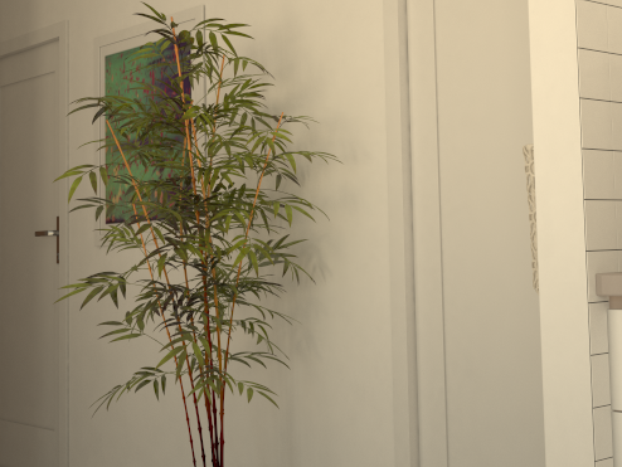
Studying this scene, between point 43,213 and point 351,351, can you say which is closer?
point 351,351

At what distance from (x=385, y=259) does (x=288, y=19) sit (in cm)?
93

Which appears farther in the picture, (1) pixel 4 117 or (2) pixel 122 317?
(1) pixel 4 117

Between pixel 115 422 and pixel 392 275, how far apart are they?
178 cm

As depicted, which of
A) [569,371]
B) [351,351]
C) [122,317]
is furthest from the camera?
[122,317]

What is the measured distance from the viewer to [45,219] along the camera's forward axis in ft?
17.2

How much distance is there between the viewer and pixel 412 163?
3341mm

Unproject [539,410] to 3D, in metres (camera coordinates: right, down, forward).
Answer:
(0.61, 0.47, 2.98)

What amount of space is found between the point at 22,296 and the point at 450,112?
9.47 ft

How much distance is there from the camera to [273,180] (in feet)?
12.6

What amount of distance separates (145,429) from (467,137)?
1993 mm

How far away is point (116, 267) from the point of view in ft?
15.3

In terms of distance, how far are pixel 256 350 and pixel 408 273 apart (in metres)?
0.81

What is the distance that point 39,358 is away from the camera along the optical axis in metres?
5.29

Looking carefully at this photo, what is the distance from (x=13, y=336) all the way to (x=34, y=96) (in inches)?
44.9

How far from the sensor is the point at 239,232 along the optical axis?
3.99 metres

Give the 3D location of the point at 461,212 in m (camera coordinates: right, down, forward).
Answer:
(0.43, -0.06, 3.20)

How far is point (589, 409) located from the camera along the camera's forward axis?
6.74 feet

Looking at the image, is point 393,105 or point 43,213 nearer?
point 393,105

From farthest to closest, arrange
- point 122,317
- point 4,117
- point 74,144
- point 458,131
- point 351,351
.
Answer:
1. point 4,117
2. point 74,144
3. point 122,317
4. point 351,351
5. point 458,131

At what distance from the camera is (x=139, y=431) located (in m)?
4.53

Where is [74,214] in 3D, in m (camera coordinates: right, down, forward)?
(-1.01, -0.09, 4.95)

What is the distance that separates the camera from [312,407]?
3677mm
